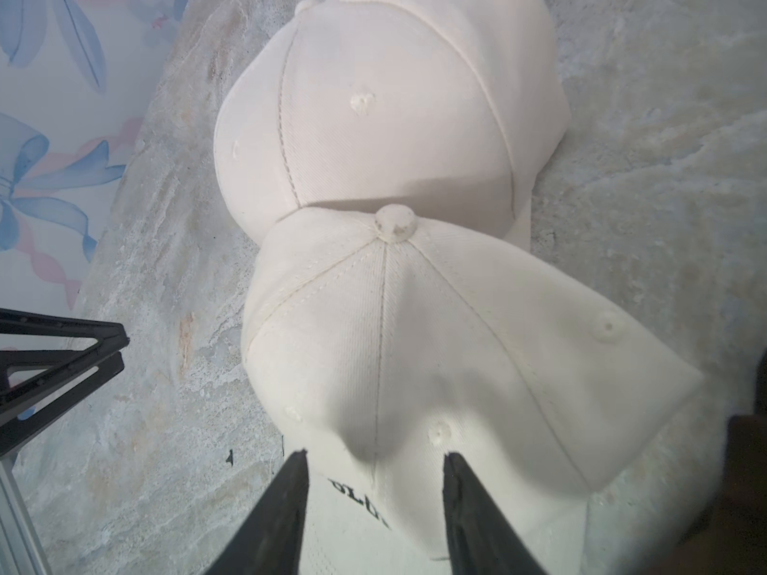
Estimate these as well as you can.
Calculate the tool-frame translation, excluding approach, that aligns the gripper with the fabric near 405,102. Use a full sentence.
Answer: Aligning the claw with the fabric near 405,102 in gripper coordinates takes 0.8 centimeters right and 9.1 centimeters up.
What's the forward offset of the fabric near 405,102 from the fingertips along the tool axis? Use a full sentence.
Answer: The approach depth from the fingertips to the fabric near 405,102 is about 7.0 centimeters.
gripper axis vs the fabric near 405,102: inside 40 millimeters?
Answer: No.
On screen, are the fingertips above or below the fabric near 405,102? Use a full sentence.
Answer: In the shot, the fingertips are below the fabric near 405,102.
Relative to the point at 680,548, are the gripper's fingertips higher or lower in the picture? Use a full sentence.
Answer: In the picture, the gripper's fingertips appear higher than the point at 680,548.
